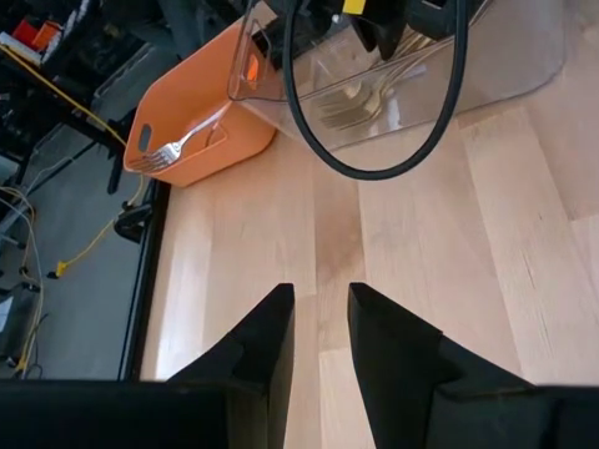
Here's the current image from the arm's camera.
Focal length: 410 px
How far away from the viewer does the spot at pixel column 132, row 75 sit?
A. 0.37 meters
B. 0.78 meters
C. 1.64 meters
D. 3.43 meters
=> D. 3.43 meters
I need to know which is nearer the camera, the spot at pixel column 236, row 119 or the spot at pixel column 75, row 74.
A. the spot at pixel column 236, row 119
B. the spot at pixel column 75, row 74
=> A. the spot at pixel column 236, row 119
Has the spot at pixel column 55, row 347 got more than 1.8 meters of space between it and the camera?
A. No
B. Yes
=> B. Yes
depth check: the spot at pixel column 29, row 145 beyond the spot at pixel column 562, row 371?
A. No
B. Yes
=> B. Yes
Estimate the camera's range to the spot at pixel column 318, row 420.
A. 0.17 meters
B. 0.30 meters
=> B. 0.30 meters
